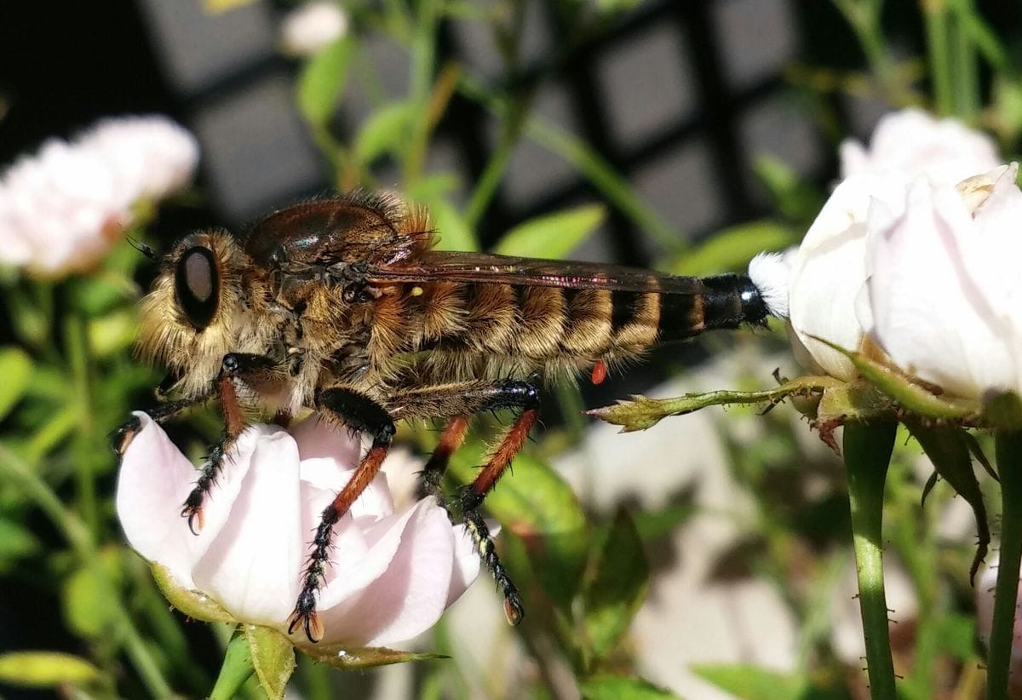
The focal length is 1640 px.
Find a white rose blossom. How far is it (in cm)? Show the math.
Position in the image: (282, 526)
Edge pixels: (119, 480), (463, 588)
Size in the image = √((463 - 119)² + (588 - 480)²) = 361 px
Real size ≈ 1.3 cm
Distance = focal length · real size / size in the image = 1640 · 1.3 / 361 = 5.9 cm
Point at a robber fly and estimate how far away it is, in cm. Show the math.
Position in the image: (398, 341)
Edge pixels: (142, 352), (766, 316)
Size in the image = √((766 - 142)² + (352 - 316)²) = 625 px
Real size ≈ 2.9 cm
Distance = focal length · real size / size in the image = 1640 · 2.9 / 625 = 7.6 cm
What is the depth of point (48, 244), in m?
0.10
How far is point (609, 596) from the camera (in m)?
0.07
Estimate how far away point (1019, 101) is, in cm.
10.8
